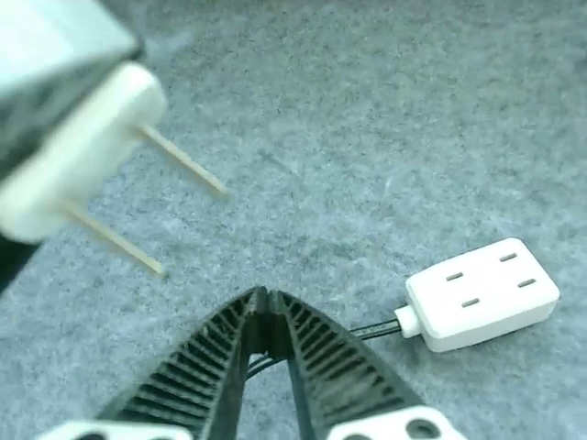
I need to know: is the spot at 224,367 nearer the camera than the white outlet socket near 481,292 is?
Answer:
Yes.
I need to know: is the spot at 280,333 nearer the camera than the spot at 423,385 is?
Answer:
Yes.
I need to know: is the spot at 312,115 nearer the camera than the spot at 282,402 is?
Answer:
No.
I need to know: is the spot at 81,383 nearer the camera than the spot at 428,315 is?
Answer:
No.
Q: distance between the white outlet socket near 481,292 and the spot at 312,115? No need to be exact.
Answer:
14 cm.
